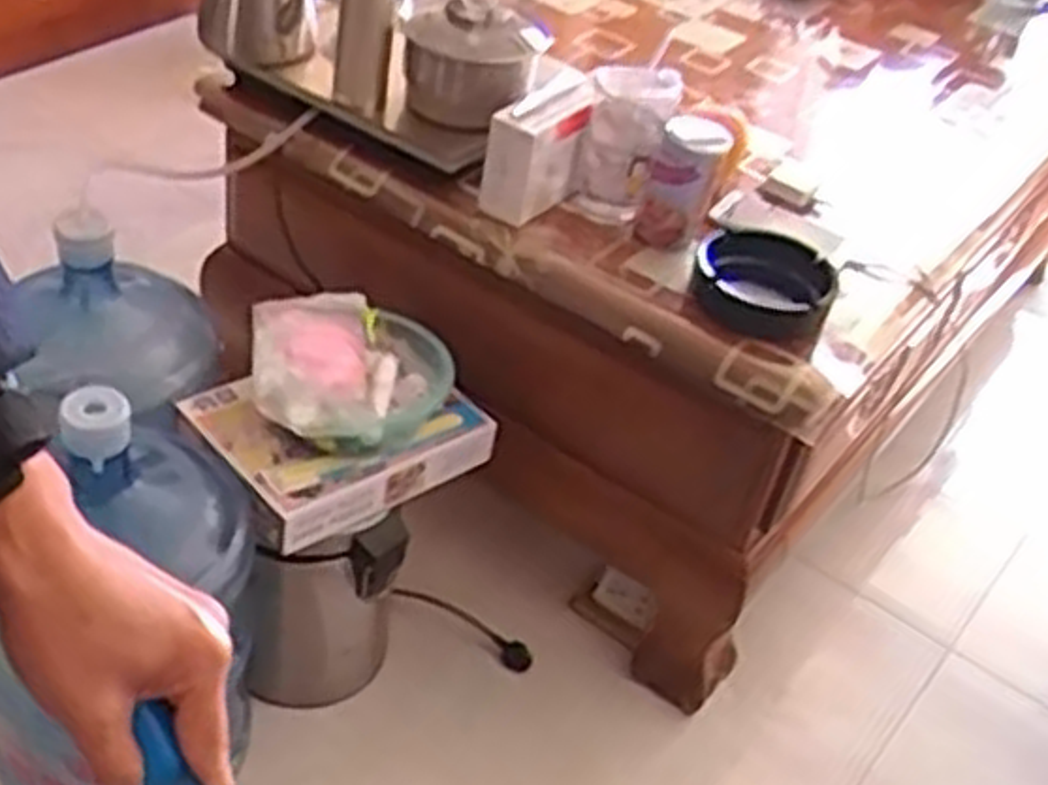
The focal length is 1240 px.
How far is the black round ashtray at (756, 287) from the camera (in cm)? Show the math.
Edges: (690, 284), (839, 284)
Actual span ≈ 13.9 cm
Span in the image = 839 - 690 = 149 px
Depth = focal length × actual span / span in the image = 1240 × 13.9 / 149 = 115.7 cm
